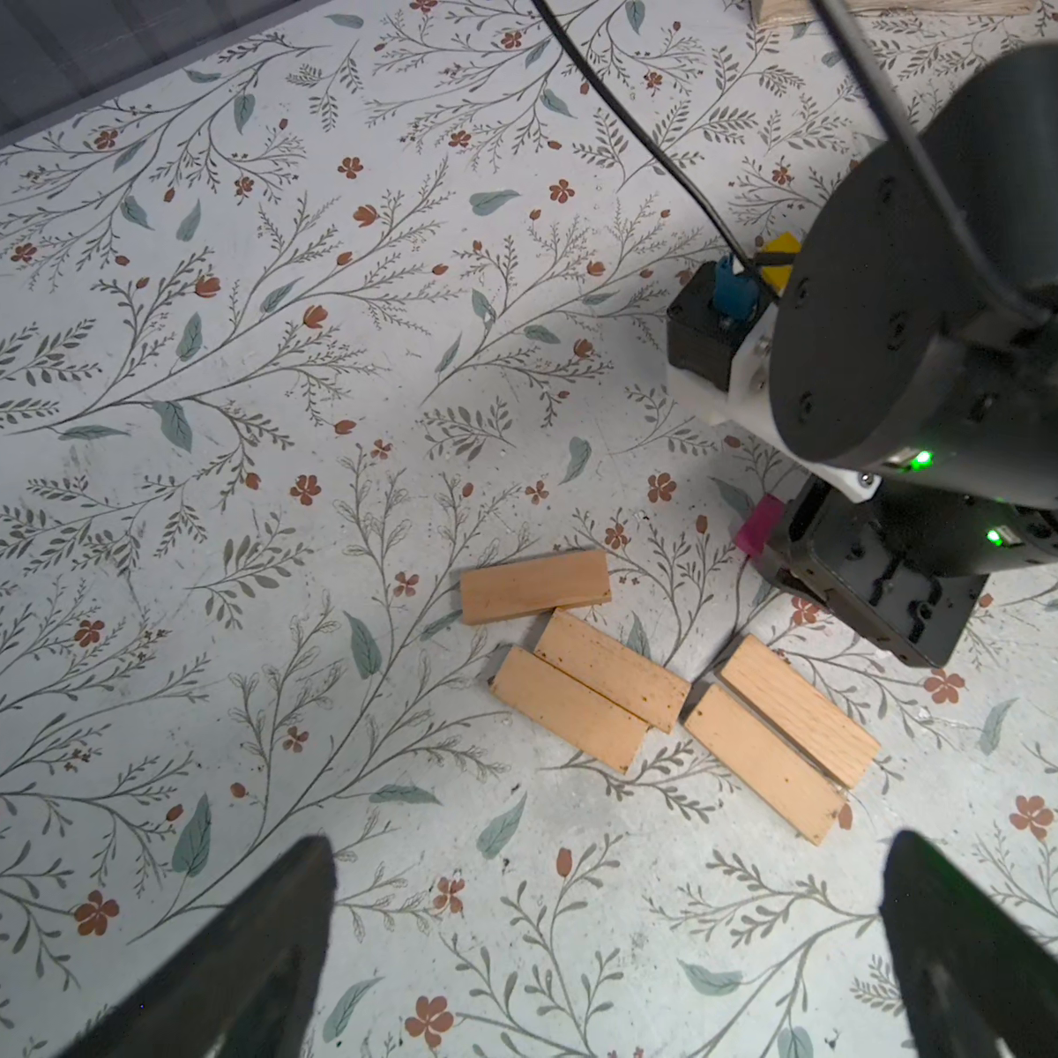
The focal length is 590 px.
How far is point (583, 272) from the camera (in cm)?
36.4
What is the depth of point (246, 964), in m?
0.072
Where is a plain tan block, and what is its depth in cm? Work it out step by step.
Location: (577, 648)
Edges: (544, 630), (679, 709)
Span in pixels = sqrt((679 - 544)^2 + (709 - 630)^2) = 156 px
True span: about 7.3 cm
Depth = focal length * true span / span in pixels = 590 * 7.3 / 156 = 27.6 cm
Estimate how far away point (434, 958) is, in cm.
26.4
